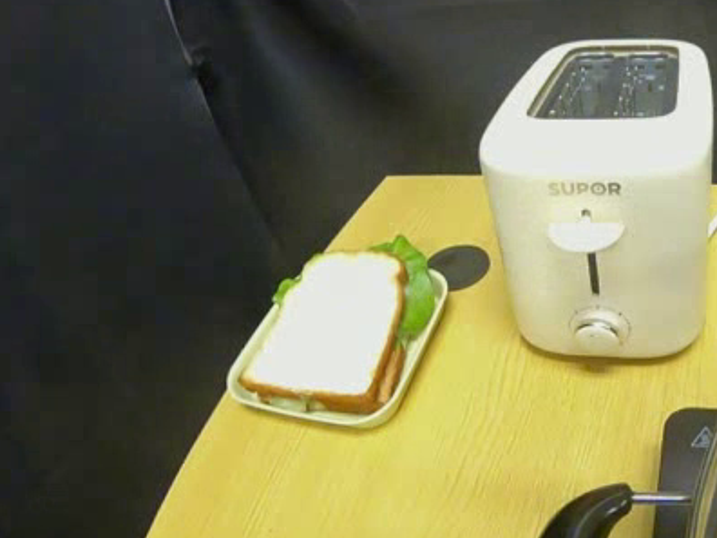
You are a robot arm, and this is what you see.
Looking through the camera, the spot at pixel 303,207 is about seventy-two centimetres away.
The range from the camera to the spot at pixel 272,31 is fifty-nine centimetres.
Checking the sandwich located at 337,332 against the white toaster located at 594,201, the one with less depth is the white toaster.
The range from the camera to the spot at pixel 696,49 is thirty-one centimetres.
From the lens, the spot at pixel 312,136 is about sixty-six centimetres away.
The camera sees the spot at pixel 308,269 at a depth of forty-one centimetres.
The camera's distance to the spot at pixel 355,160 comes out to sixty-five centimetres.
